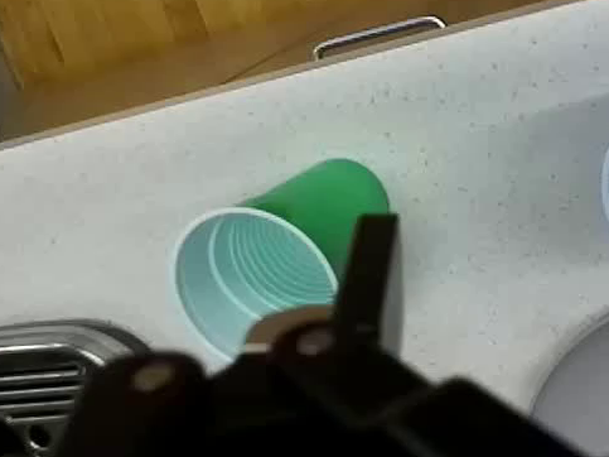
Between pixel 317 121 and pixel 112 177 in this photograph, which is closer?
pixel 317 121

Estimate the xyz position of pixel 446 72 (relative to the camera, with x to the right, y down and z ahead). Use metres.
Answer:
(0.079, -0.087, 0.504)

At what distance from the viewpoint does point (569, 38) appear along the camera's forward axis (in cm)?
46.6

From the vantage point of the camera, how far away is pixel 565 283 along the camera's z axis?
1.728ft

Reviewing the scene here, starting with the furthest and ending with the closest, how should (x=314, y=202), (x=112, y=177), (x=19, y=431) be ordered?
1. (x=19, y=431)
2. (x=112, y=177)
3. (x=314, y=202)

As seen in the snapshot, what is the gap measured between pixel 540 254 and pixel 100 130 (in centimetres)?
29.3

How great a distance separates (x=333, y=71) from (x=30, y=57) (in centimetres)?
132.7

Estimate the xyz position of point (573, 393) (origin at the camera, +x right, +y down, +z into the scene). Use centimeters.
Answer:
(16.1, 10.0, 54.7)

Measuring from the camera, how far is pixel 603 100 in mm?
472

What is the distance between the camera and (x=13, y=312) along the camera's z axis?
72.2cm

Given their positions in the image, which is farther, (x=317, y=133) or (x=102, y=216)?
(x=102, y=216)

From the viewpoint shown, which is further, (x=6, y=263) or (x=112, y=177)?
(x=6, y=263)

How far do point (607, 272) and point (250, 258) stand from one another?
202 millimetres

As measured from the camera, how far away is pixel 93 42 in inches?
66.01

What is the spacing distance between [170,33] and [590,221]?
121.1cm

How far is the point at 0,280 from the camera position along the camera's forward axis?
71.3cm

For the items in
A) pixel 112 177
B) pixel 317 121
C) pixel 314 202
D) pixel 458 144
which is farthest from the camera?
pixel 112 177

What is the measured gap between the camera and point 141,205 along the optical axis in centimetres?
63.3

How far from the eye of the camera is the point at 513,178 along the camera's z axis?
513 mm

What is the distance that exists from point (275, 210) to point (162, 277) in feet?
0.697

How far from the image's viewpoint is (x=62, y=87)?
1.686 m

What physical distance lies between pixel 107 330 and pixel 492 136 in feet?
1.034

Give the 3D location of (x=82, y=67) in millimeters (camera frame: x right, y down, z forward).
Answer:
(-384, -288, 1709)
